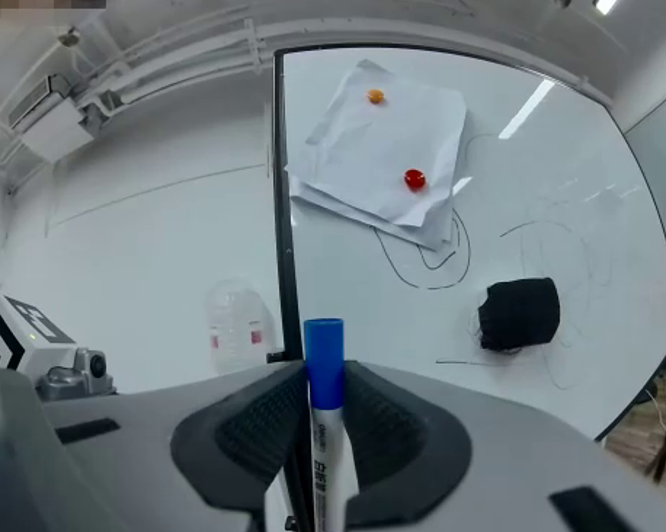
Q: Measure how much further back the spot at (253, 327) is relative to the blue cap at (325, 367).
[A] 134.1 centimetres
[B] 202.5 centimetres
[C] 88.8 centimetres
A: C
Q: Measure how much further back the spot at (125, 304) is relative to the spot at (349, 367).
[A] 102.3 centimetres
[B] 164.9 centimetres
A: A
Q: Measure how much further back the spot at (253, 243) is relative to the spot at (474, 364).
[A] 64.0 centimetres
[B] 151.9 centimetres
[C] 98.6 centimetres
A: C
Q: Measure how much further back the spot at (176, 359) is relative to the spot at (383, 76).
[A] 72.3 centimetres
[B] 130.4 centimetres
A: A
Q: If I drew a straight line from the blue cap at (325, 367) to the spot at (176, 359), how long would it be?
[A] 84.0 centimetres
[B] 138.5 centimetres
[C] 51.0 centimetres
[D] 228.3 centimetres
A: B
